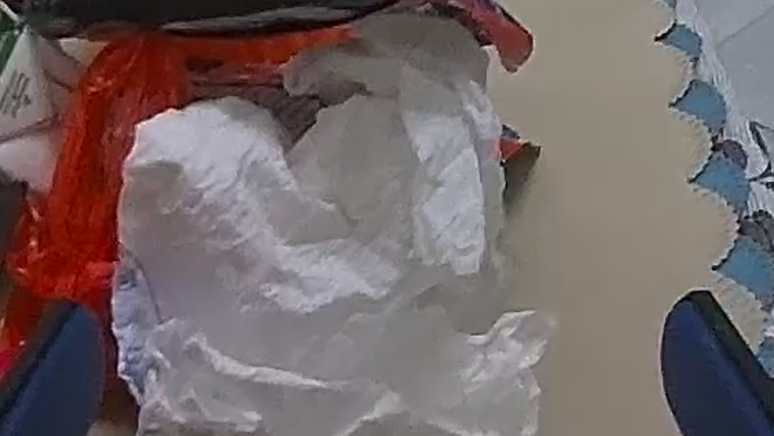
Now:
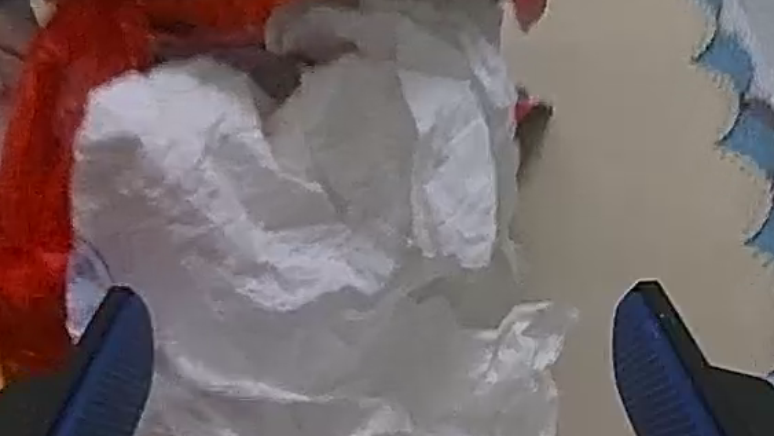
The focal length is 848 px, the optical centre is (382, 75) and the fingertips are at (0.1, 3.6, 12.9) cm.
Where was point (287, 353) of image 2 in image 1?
[305, 349]
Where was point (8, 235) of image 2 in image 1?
[57, 247]
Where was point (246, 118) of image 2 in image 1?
[272, 149]
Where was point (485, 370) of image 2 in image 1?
[476, 370]
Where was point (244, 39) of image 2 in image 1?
[264, 79]
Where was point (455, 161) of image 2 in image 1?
[449, 184]
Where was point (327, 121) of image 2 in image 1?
[340, 152]
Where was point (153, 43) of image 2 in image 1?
[188, 81]
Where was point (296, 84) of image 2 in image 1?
[312, 121]
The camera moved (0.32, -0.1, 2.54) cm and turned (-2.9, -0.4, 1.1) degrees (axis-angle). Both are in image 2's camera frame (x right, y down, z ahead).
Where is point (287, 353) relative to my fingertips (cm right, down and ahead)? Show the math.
Match in image 1: (305, 349)
Lens distortion: small
Without the rotation = (305, 349) rotated by (2.9, 0.4, -1.1) degrees = (317, 304)
Shift in y = 304 − 353 = -49 px
Pixels from centre = 304 − 75 = 229 px
Depth = (focal length × move down − pixels from centre × move ahead) / shift = (848 × (-0.1) − 229 × 2.54) / (-49) = (-84.8 − 581.66) / (-49) = -666.46 / (-49) = 13.6 cm
Right of the camera ≈ -1.6 cm
Down from the camera ≈ 4.6 cm
From the fingertips = (right, down, depth) − fingertips = (-1.6, 4.6, 13.6) − (0.1, 3.6, 12.9) = (-1.7, 1.0, 0.7) cm
Between the fingers? maybe
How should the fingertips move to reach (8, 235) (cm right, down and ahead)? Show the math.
Match in image 1: (57, 247)
Lens distortion: too large to triangulate
Depth ≈ 16.1 cm
Right of the camera ≈ -7.7 cm
Down from the camera ≈ 3.3 cm
From the fingertips = (right, down, depth) − fingertips = (-7.7, 3.3, 16.1) − (0.1, 3.6, 12.9) = (-7.8, -0.3, 3.2) cm
Between the fingers? no
